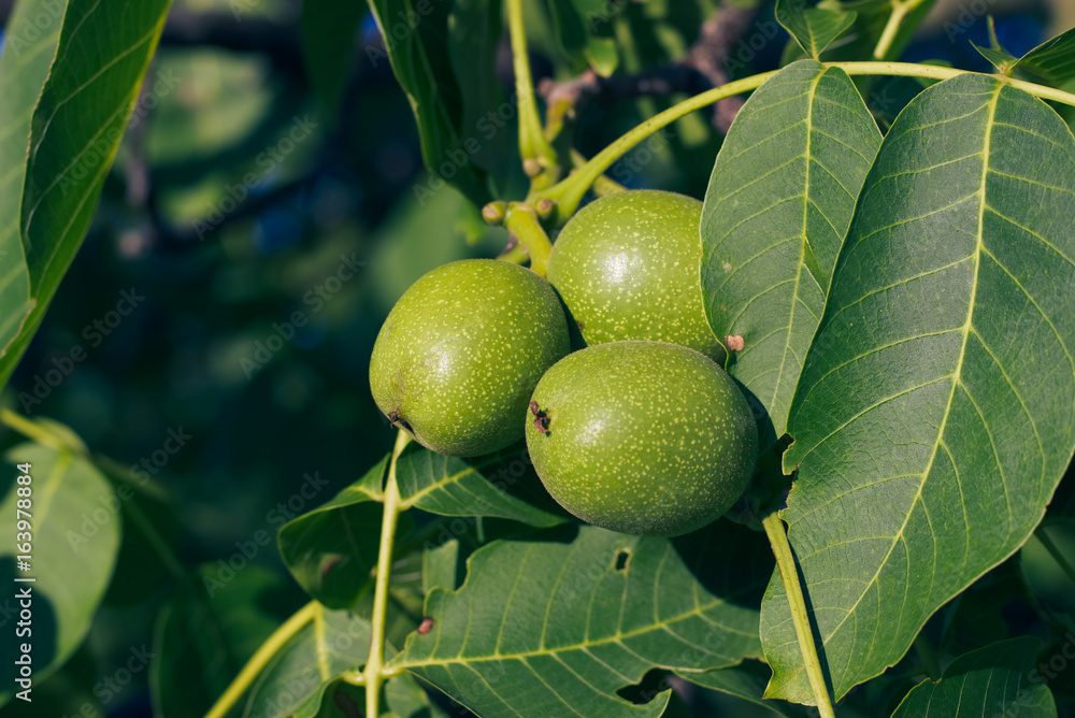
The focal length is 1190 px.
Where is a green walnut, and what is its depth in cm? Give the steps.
Position in the image: (642, 436)
Edges: (528, 415), (754, 460)
Apparent size = sqrt((754 - 528)^2 + (460 - 415)^2) = 230 px
Real size ≈ 4.7 cm
Distance = focal length * real size / apparent size = 1190 * 4.7 / 230 = 24.3 cm
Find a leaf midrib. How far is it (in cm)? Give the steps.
Position in the image: (956, 379)
Edges: (840, 680), (999, 83)
Apparent size = sqrt((999 - 840)^2 + (680 - 83)^2) = 618 px
Real size ≈ 11.6 cm
Distance = focal length * real size / apparent size = 1190 * 11.6 / 618 = 22.3 cm
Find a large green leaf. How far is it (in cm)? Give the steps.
Position in the image: (782, 221)
Edges: (769, 441), (811, 60)
Apparent size = sqrt((811 - 769)^2 + (441 - 60)^2) = 383 px
Real size ≈ 7.9 cm
Distance = focal length * real size / apparent size = 1190 * 7.9 / 383 = 24.5 cm
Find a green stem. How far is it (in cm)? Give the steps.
Position in the image: (530, 235)
Edges: (514, 204), (546, 270)
Apparent size = sqrt((546 - 514)^2 + (270 - 204)^2) = 73 px
Real size ≈ 1.8 cm
Distance = focal length * real size / apparent size = 1190 * 1.8 / 73 = 29.3 cm
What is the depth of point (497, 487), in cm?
29.0
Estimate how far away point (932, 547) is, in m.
0.222
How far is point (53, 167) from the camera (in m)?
0.271
